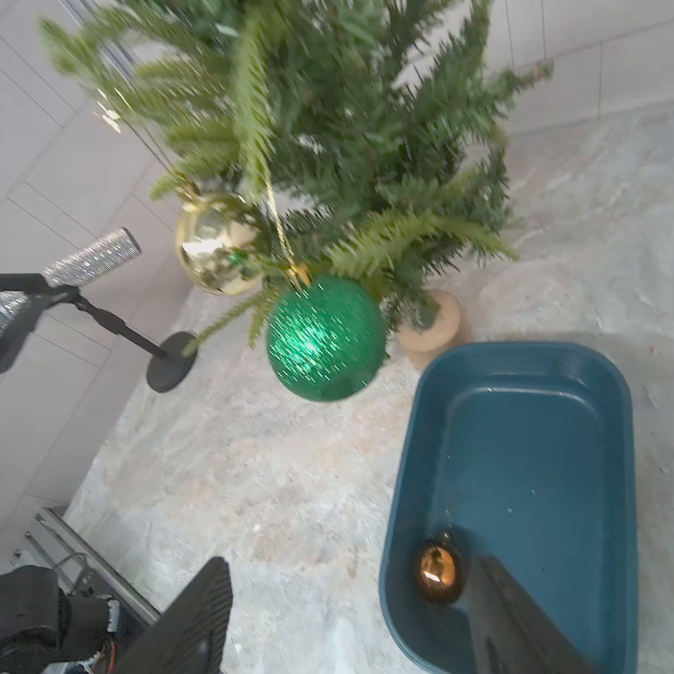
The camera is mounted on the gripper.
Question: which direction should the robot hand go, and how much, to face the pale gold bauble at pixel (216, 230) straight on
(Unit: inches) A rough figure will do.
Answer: left by 3 / up by 2

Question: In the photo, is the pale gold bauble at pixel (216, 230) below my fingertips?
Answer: no

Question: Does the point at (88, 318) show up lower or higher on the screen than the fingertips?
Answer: higher

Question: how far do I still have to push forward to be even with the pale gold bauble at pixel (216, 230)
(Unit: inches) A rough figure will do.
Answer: 6

